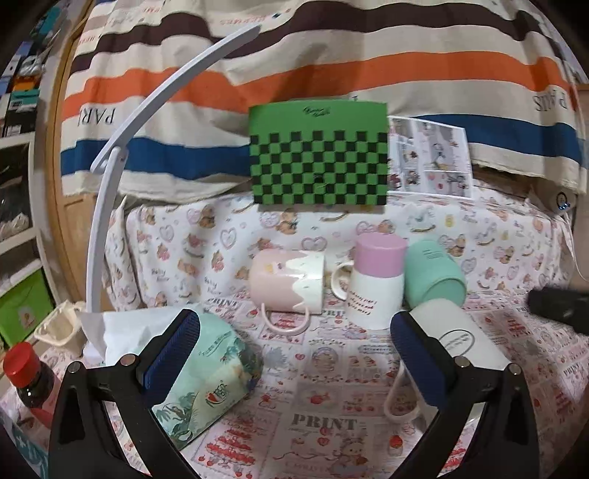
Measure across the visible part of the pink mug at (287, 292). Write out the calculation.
Real size ≈ 9.0 cm
Opposite edges: (250, 290), (322, 294)
Size in pixels = √((322 − 250)² + (294 − 290)²) = 72 px
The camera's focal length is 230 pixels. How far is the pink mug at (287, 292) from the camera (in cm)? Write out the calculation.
Depth = focal length × real size ÷ size in pixels = 230 × 9.0 ÷ 72 = 28.8 cm
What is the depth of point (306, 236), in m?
0.313
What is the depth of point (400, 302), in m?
0.258
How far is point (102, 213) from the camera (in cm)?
16.1
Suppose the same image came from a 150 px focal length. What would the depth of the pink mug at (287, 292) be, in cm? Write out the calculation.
Depth = focal length × real size ÷ size in pixels = 150 × 9.0 ÷ 72 = 18.8 cm
